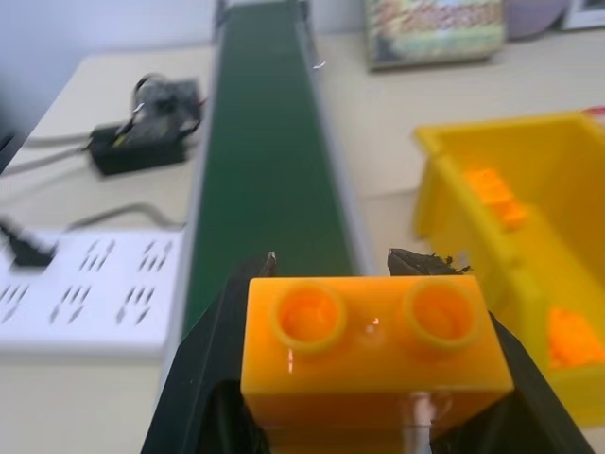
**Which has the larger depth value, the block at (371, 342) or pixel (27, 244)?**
Pixel (27, 244).

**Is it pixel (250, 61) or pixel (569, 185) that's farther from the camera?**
Pixel (250, 61).

